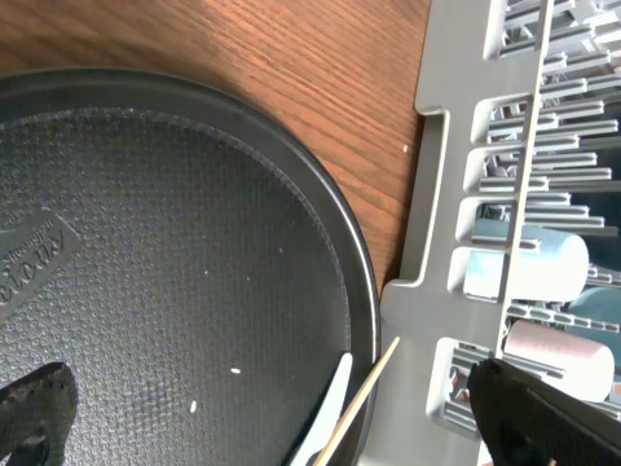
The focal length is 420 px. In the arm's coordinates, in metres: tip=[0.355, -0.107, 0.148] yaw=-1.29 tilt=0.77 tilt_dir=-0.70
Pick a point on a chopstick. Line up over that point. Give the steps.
Chopstick: pixel (355, 407)
Spot straight below the gripper: (85, 285)
Gap right in the picture ≈ 0.180 m
Gap up in the picture ≈ -0.107 m
Picture right, in the arm's axes = (cos(yaw), sin(yaw)) = (cos(-1.29), sin(-1.29)) = (0.277, -0.961)
Picture up, in the arm's axes = (-sin(yaw), cos(yaw)) = (0.961, 0.277)
Move = gap right × picture right + gap up × picture up = 0.180 × (0.277, -0.961) + (-0.107) × (0.961, 0.277) = (-0.053, -0.203) m
Goal = tip + move = (0.355, -0.107) + (-0.053, -0.203) = (0.302, -0.310) m
Distance to move = √((-0.053)² + (-0.203)²) = 0.210 m
Lined up already (within 0.02 m)? 0.210 ≥ 0.02, so no
